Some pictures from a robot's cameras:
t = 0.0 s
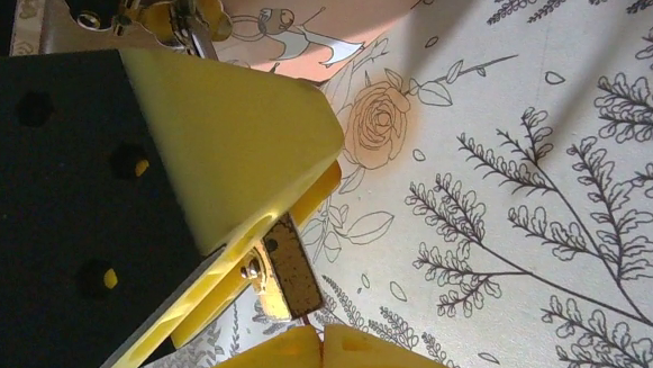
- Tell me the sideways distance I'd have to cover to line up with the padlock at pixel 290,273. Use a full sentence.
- The lateral shift required before the jaws line up with the padlock at pixel 290,273 is 0.6 centimeters to the left.
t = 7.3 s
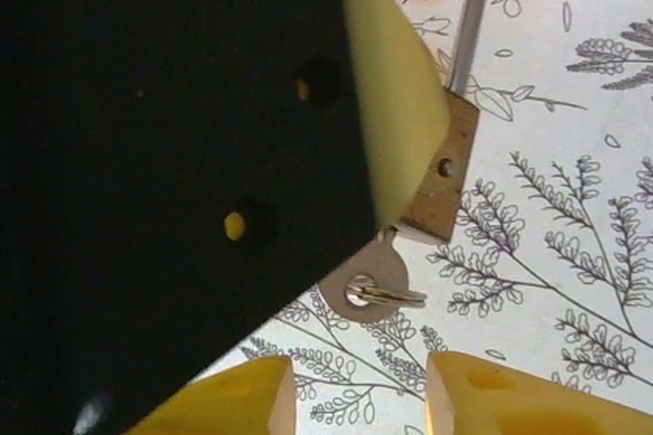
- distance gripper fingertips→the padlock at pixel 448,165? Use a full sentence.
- The padlock at pixel 448,165 sits 3.9 centimeters from the gripper's fingertips.
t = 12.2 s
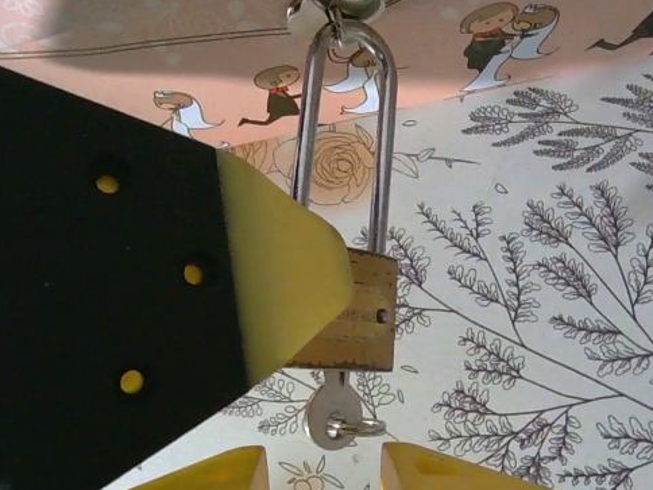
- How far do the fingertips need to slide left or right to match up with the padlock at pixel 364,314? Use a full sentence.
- The lateral offset of the padlock at pixel 364,314 from the gripper fingertips is 0.9 centimeters to the right.
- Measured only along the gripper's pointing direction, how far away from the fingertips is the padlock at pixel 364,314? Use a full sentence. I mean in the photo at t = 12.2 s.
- Along where the gripper points, the separation between its tips and the padlock at pixel 364,314 is 2.6 centimeters.
